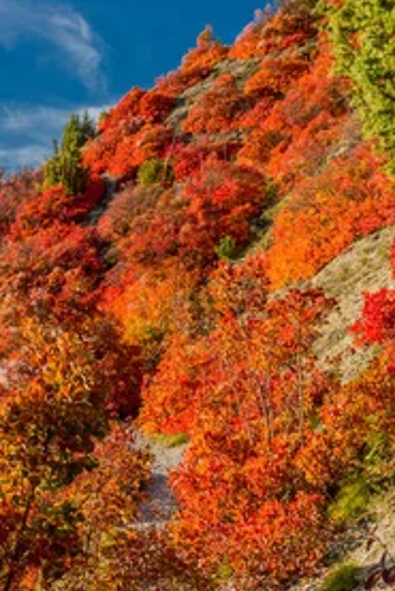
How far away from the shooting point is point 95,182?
47.8 metres

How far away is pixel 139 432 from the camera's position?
25.8 metres

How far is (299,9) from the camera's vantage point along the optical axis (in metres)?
55.7

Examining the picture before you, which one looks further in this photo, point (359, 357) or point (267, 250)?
point (267, 250)

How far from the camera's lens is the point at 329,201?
29470 mm

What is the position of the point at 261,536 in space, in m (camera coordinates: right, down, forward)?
(1.16, 4.31, 13.06)

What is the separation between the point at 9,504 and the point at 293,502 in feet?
28.5

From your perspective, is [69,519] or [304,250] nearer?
[69,519]

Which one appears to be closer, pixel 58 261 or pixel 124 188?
pixel 58 261

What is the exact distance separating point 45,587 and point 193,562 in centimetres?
273

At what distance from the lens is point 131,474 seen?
1228 centimetres

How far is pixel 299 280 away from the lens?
27359mm

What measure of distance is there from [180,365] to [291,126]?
20423mm

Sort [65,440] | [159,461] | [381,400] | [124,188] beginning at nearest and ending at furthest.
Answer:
1. [65,440]
2. [381,400]
3. [159,461]
4. [124,188]

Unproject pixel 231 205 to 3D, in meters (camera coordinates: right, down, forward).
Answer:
(1.51, -4.02, 36.06)

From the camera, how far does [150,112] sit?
55.3 metres

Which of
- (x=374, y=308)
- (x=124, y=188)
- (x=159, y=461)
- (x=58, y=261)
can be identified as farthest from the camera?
(x=124, y=188)

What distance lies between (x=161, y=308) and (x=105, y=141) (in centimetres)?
2656

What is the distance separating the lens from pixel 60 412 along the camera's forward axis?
20.8ft

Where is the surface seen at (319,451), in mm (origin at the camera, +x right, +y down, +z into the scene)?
(2325, 2989, 14286)

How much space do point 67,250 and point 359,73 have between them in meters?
29.8

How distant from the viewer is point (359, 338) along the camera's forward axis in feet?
62.9

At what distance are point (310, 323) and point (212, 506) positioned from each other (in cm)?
478
